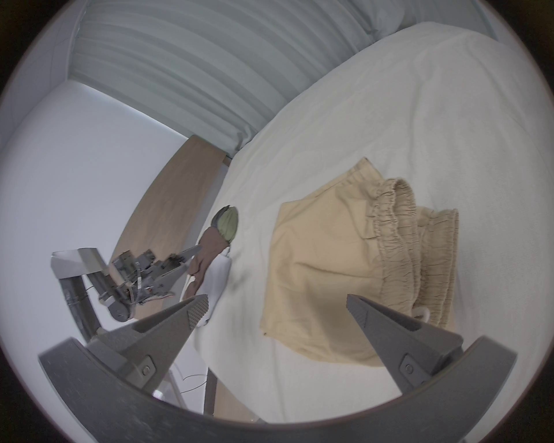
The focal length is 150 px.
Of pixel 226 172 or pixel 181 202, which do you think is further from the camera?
pixel 226 172

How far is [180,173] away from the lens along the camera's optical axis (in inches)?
40.24

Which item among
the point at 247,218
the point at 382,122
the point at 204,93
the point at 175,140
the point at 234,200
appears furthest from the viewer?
the point at 175,140

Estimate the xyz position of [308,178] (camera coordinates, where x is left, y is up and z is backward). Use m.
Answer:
(-0.076, 0.104, -0.342)

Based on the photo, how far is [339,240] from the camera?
0.196 m

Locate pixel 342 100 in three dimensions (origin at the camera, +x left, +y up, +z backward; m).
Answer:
(-0.219, 0.402, -0.382)

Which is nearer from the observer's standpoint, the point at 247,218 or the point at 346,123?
the point at 346,123

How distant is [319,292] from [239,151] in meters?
1.368

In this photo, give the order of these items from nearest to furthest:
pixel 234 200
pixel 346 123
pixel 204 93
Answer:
pixel 346 123 → pixel 234 200 → pixel 204 93

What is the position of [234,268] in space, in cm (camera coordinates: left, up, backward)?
(12.4, -13.8, -43.0)

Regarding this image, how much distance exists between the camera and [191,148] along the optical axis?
1.139 metres

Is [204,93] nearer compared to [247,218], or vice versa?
[247,218]

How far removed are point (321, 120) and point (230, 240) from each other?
0.528 metres

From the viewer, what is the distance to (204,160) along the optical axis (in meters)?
1.193

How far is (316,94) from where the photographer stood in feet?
1.973

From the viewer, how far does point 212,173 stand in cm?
121.3

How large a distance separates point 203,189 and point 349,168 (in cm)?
114.2

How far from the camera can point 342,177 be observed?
0.243 meters

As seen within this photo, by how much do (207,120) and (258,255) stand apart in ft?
4.275

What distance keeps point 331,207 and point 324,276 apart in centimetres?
10.2

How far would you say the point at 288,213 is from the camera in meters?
0.293

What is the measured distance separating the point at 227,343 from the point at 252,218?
0.363 m

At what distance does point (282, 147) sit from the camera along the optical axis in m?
0.556
